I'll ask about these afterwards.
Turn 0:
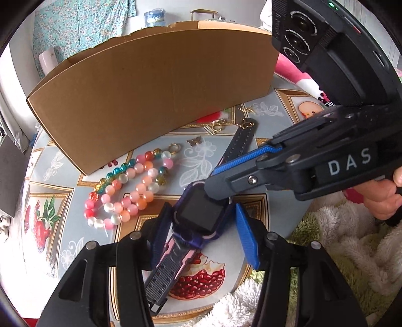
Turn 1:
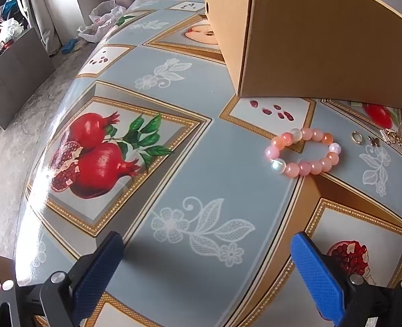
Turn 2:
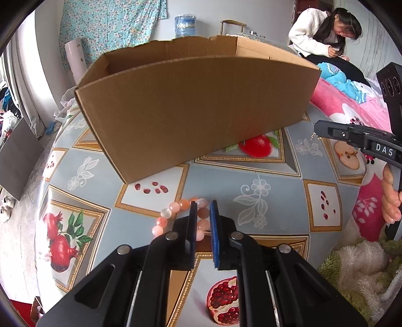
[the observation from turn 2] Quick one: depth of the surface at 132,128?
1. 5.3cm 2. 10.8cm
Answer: 2
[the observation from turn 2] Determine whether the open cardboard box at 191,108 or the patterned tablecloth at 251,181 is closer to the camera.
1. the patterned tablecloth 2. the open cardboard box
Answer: 2
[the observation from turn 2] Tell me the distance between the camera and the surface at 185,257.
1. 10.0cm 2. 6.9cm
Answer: 2
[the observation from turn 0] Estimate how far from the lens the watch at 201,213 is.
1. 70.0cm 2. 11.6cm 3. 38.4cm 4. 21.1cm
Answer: 2
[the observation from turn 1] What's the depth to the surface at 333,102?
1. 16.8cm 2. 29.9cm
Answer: 1
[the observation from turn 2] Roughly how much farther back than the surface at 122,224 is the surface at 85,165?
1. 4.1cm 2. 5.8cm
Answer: 1
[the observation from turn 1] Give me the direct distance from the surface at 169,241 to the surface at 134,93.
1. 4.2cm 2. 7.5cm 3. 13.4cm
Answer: 3
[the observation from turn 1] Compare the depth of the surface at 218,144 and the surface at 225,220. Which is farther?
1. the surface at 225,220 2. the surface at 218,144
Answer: 2
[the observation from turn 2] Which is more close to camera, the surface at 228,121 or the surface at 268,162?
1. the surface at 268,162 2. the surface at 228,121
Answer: 2
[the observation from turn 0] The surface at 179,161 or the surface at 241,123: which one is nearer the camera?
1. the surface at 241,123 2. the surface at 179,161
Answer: 2
